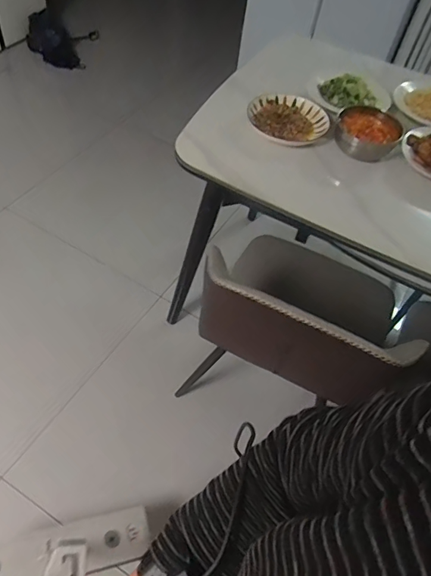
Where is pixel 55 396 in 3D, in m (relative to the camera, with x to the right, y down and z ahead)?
(-0.571, 0.386, 1.572)

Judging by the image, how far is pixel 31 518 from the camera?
121.7cm

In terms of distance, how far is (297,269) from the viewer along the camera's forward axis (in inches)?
53.65

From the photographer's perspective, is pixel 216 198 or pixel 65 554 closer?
pixel 65 554

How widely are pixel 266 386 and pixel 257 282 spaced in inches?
13.21

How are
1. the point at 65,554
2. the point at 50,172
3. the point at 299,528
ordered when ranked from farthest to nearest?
the point at 50,172, the point at 65,554, the point at 299,528

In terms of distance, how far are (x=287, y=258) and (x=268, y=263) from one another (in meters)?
0.06

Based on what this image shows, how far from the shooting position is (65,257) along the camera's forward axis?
5.295 feet

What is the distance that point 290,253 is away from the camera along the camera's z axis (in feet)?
4.43

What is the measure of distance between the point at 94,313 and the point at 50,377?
10.79 inches

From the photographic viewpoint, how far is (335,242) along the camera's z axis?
98.6cm

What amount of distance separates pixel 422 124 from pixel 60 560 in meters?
1.27

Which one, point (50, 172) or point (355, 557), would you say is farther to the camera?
point (50, 172)

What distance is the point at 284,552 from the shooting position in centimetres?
25.8

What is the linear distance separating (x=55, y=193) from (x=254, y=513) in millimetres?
2013

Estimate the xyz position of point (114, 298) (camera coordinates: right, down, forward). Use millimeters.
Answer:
(-371, 39, 1628)

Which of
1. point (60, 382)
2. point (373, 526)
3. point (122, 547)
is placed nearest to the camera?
point (373, 526)

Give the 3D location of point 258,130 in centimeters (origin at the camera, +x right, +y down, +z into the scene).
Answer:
(9.9, -36.9, 108.6)

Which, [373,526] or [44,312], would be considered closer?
[373,526]

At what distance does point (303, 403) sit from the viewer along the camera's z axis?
4.572ft

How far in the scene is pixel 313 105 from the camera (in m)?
1.17

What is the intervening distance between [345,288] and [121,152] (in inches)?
52.88

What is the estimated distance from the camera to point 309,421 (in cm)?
40.1
